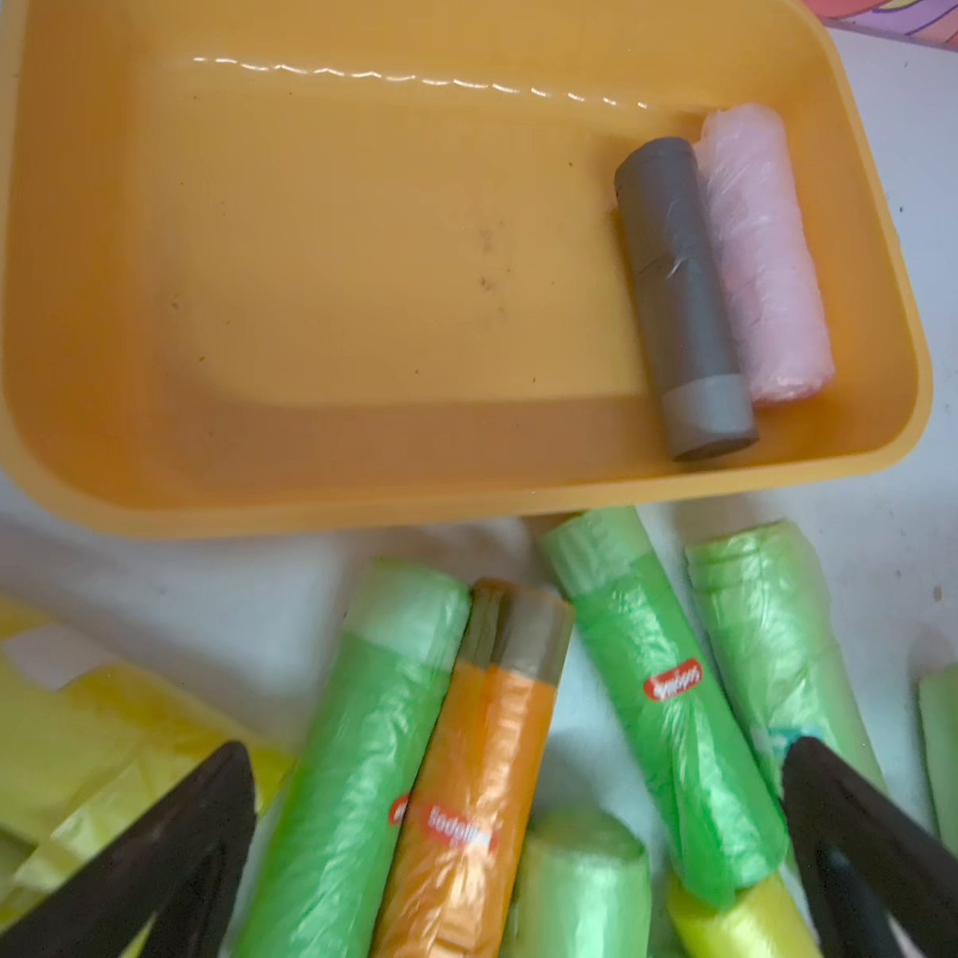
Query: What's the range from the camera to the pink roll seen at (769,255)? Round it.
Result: ~27 centimetres
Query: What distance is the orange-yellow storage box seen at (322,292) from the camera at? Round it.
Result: ~25 centimetres
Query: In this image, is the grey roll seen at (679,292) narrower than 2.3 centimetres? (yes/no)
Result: no
